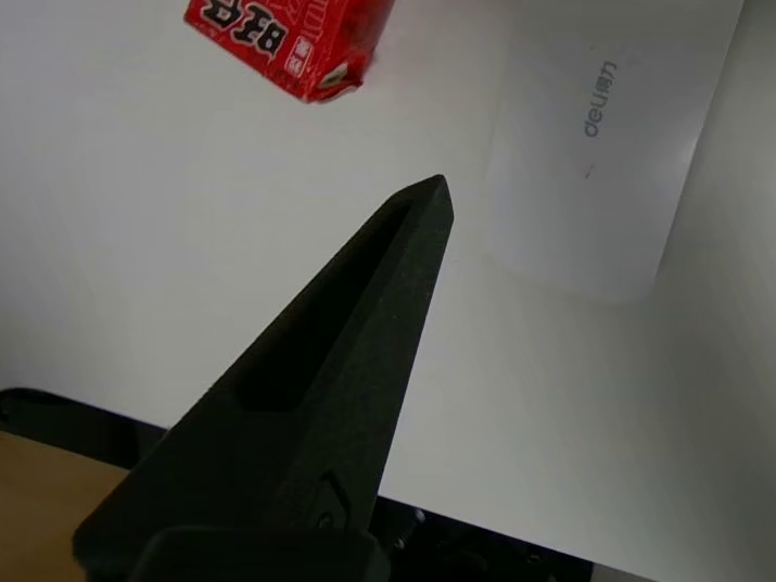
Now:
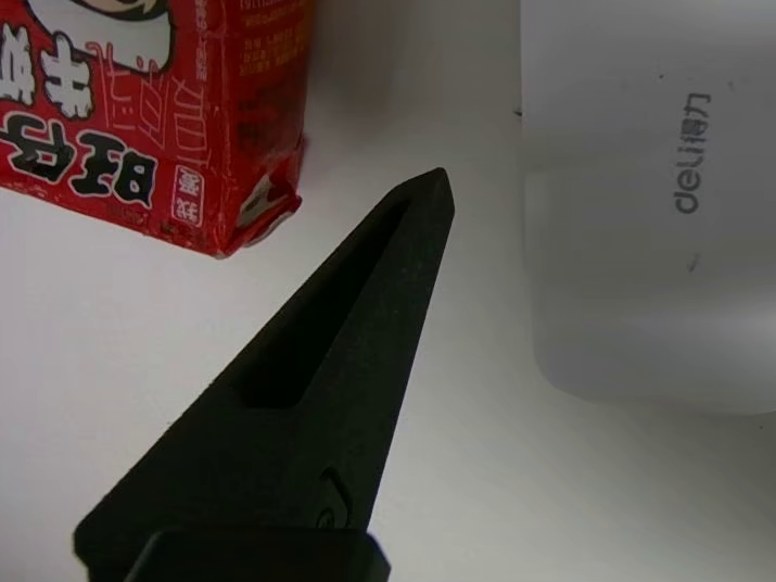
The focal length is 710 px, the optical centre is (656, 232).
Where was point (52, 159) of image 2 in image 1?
[227, 15]
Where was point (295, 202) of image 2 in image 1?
[358, 84]
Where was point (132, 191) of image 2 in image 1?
[266, 46]
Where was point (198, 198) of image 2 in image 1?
[304, 58]
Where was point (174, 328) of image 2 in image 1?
[241, 171]
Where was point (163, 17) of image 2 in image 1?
out of view
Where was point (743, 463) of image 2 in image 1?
[615, 379]
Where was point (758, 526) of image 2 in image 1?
[615, 438]
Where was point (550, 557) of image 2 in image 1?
[454, 428]
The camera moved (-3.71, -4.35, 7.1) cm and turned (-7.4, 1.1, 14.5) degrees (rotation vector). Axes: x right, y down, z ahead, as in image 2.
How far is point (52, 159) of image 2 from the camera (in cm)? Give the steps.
In image 1: (227, 15)
Lens distortion: too large to triangulate
Depth by eye ≈ 13.1 cm
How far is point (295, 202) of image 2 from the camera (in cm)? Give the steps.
In image 1: (358, 84)
Lens distortion: small
With the camera's turn undone = (358, 84) rotated by (7.4, -1.1, -14.5) degrees = (292, 70)
Shift in y = 70 - 202 = -132 px
Pixels from centre = 70 - 232 = -162 px
Depth = (focal length * move down - pixels from centre * move ahead) / shift = (710 * (-4.35) - (-162) * 7.1) / (-132) = (-3088.5 - (-1150.2)) / (-132) = -1938.3 / (-132) = 14.7 cm
